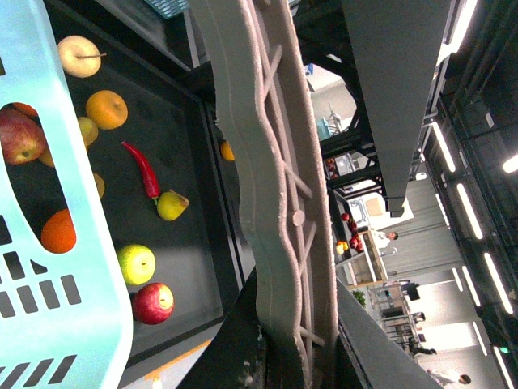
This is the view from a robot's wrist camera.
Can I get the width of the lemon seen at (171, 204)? 0.066 metres
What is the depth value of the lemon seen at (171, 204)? 0.768 metres
